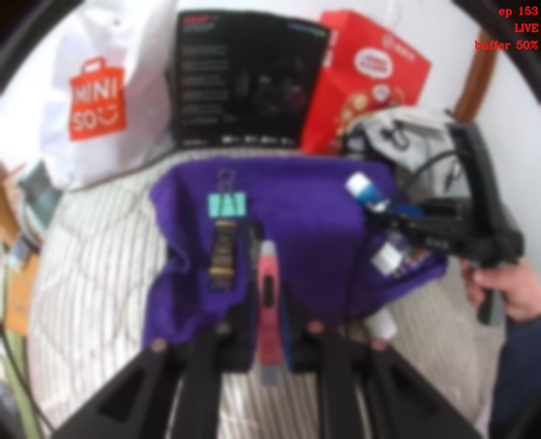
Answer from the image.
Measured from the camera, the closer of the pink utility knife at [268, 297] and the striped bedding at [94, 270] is the pink utility knife.
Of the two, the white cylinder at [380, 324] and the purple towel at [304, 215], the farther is the purple towel.
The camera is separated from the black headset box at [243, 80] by 232 millimetres.
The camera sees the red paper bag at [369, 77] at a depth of 225 millimetres.
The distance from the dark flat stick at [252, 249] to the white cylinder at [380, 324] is 148 millimetres.
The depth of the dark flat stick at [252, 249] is 204 millimetres.
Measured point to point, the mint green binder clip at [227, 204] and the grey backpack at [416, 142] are 312 millimetres apart.
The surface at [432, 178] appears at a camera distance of 264 millimetres.
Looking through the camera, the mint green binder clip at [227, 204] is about 230 millimetres away.
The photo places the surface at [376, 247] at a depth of 244 millimetres.
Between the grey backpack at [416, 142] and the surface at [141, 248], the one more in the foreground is the surface at [141, 248].
